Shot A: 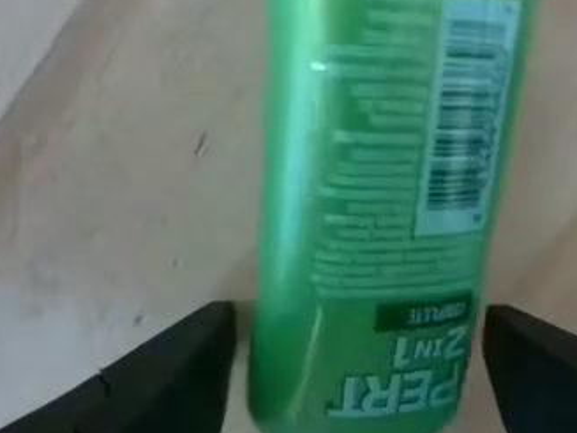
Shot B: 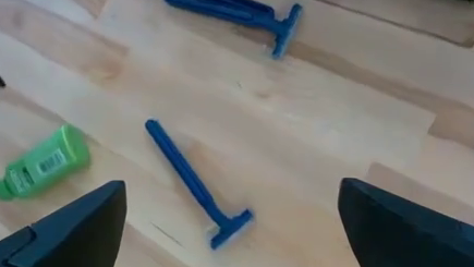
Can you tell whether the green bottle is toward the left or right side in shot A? right
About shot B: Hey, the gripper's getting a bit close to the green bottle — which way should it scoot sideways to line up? left
